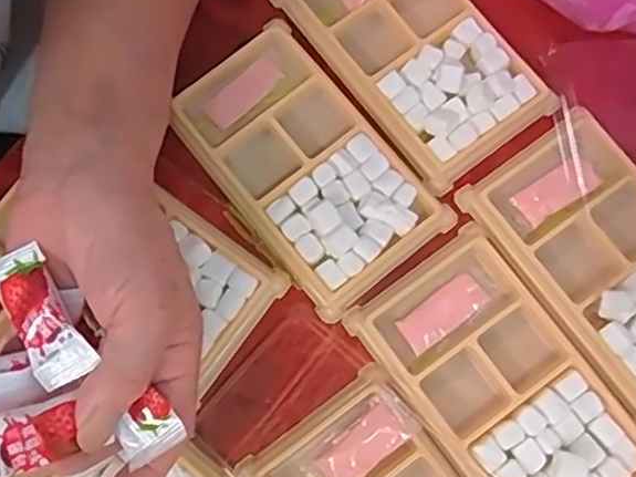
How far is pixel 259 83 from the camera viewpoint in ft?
1.15

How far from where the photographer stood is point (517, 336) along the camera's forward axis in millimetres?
324

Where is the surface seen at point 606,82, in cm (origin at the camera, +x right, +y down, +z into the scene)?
(15.0, -8.1, 36.2)

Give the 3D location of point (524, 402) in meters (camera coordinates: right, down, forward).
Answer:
(0.092, 0.073, 0.307)

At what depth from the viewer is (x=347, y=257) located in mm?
318

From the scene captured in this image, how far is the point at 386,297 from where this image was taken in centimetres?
32.7

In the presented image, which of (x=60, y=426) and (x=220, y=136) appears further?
(x=220, y=136)

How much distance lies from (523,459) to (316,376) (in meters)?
0.10

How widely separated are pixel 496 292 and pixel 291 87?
5.60 inches

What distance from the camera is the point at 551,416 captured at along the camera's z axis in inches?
12.00

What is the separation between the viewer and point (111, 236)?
25.4 centimetres

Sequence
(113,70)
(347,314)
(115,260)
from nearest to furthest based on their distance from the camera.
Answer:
(115,260) → (113,70) → (347,314)

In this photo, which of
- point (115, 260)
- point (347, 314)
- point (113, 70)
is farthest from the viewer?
point (347, 314)

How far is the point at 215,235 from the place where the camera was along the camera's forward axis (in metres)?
0.33

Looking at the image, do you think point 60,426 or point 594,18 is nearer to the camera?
point 60,426

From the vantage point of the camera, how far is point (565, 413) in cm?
30.6

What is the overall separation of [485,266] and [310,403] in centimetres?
10.4

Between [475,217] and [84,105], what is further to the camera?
[475,217]

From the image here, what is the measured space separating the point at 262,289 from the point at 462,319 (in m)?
0.09

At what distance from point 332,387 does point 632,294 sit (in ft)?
0.47

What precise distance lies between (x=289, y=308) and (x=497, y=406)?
104mm

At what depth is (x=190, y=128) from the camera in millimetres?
336

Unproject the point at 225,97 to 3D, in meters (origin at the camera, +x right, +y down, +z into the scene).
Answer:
(-0.047, -0.071, 0.346)
